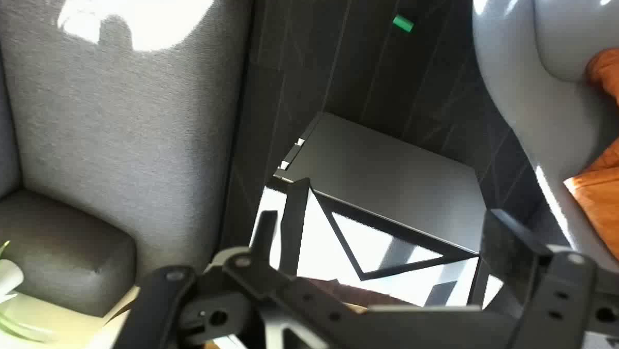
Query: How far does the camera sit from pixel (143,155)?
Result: About 111.7 centimetres.
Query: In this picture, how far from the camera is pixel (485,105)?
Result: About 117.8 centimetres.
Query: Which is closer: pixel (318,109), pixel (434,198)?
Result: Pixel (434,198).
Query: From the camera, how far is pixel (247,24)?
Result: About 113.3 centimetres.
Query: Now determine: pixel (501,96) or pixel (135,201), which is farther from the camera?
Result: Pixel (135,201).
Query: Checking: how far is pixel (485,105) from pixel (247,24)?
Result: About 76.8 centimetres.
